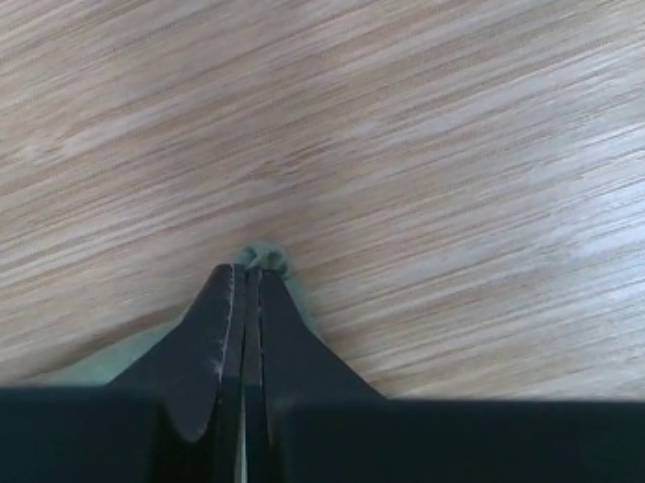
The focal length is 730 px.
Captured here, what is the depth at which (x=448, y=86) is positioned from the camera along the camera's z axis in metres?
0.144

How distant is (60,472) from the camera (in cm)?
3.2

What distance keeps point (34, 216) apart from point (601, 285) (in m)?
0.122

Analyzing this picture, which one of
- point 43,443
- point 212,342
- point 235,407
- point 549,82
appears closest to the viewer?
point 43,443

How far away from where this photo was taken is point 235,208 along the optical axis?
15.5 centimetres

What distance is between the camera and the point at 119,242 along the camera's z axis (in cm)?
15.9

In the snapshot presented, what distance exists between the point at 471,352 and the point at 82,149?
3.69 inches

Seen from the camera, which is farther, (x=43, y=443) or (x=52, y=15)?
(x=52, y=15)

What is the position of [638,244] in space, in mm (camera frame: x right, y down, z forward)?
(62, 0, 148)

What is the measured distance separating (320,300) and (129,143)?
5.3 cm

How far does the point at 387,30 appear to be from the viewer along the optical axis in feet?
0.468

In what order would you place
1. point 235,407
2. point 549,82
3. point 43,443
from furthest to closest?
point 549,82 → point 235,407 → point 43,443

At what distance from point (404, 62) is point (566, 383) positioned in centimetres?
7.4

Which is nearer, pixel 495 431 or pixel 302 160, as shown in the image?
pixel 495 431

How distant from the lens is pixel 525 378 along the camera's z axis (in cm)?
15.7

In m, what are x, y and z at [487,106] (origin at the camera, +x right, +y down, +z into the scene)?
(0.032, -0.027, 0.145)

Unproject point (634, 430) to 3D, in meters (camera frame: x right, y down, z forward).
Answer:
(0.015, 0.009, 0.036)

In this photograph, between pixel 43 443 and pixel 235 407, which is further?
pixel 235 407

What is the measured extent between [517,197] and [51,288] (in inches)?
4.10

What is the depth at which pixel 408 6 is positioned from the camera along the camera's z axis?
0.463ft

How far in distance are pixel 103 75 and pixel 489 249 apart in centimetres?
8.8

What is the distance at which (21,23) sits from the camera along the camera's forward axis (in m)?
0.149

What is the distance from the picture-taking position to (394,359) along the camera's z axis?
0.159 metres
